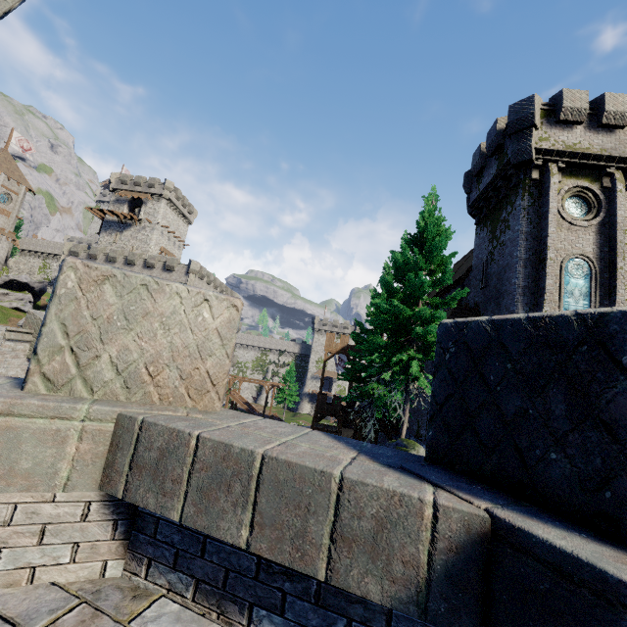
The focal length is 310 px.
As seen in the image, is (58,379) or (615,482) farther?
(58,379)

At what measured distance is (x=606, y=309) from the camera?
149 centimetres

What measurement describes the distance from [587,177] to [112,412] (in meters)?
23.8

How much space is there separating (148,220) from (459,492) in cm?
6115

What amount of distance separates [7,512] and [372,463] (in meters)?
2.17

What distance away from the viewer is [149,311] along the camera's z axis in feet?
8.18

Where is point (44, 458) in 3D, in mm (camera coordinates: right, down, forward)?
(-1655, 889, 1930)

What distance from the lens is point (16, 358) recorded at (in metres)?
14.4

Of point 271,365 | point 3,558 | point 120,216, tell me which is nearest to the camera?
point 3,558

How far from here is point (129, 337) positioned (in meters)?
2.42

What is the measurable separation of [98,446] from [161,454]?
0.48 metres

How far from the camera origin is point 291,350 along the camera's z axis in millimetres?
78000

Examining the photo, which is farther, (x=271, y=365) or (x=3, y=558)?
(x=271, y=365)

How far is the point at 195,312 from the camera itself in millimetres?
2645

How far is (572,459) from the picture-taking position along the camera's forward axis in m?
1.45

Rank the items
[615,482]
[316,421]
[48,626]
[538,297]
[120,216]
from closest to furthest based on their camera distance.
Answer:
[615,482]
[48,626]
[538,297]
[316,421]
[120,216]

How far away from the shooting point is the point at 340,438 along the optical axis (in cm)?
243

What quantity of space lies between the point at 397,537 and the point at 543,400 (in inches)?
39.5

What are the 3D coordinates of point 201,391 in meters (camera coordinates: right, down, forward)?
(-0.94, 0.65, 2.62)

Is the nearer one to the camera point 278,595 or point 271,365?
point 278,595

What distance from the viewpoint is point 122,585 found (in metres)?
2.00

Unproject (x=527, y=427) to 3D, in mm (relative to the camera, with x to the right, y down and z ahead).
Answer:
(1126, 600, 1648)

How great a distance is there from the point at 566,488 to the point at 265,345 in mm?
78585
